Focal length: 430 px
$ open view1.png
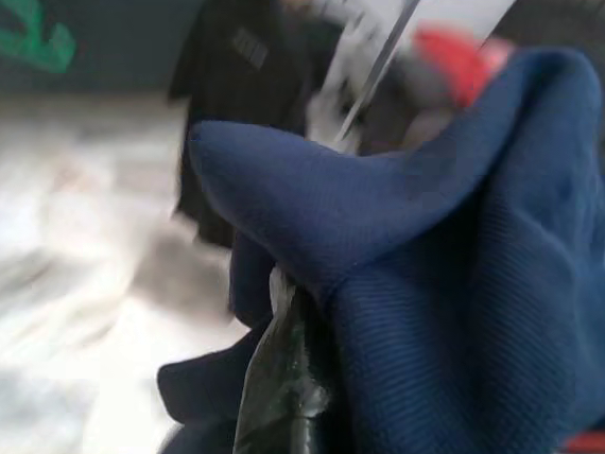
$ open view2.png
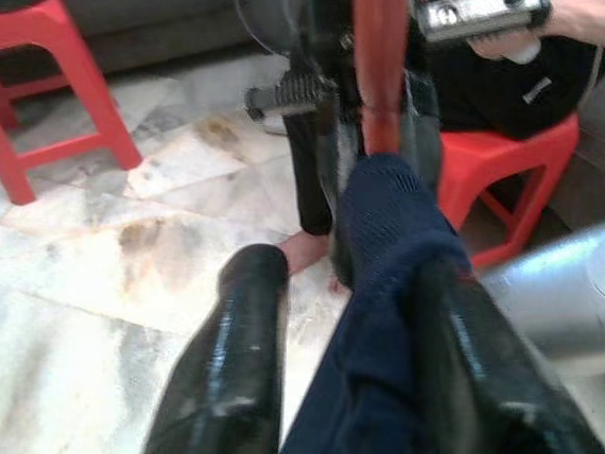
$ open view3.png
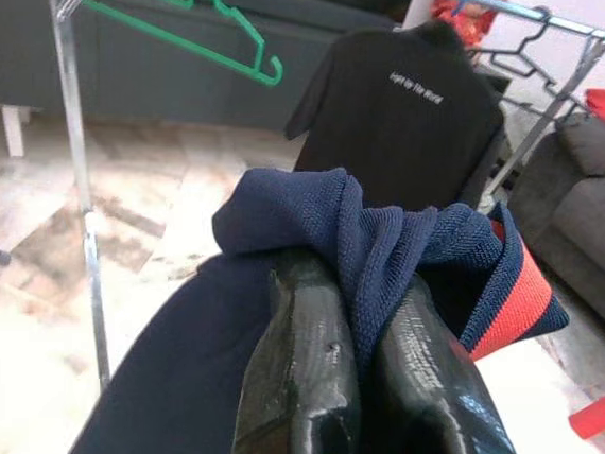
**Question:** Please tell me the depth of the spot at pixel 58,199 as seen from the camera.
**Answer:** Roughly 1.148m

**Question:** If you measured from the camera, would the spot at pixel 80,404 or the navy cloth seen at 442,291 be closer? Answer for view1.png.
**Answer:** The navy cloth seen at 442,291

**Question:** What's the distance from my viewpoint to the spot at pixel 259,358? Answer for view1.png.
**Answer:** Roughly 0.069m

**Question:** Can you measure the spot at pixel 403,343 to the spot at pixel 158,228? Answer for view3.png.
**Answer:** Roughly 1.184m

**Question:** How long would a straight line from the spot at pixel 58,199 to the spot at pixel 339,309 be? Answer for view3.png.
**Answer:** Roughly 1.269m

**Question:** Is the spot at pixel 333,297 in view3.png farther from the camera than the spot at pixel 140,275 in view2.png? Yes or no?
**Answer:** No

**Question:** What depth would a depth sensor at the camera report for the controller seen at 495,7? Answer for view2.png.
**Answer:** Roughly 0.136m

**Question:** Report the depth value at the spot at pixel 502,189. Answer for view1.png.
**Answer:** Roughly 0.080m

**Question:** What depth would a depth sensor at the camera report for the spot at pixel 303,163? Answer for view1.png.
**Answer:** Roughly 0.082m

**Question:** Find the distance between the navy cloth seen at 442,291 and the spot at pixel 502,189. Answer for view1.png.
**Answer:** Roughly 0.026m

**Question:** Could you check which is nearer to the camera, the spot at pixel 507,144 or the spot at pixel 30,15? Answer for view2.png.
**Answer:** The spot at pixel 507,144

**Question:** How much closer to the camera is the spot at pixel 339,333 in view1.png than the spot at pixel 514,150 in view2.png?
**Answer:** 0.546m

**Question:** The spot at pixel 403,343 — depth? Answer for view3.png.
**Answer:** Roughly 0.061m

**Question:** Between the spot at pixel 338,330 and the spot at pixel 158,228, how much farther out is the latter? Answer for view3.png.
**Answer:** Roughly 1.111m

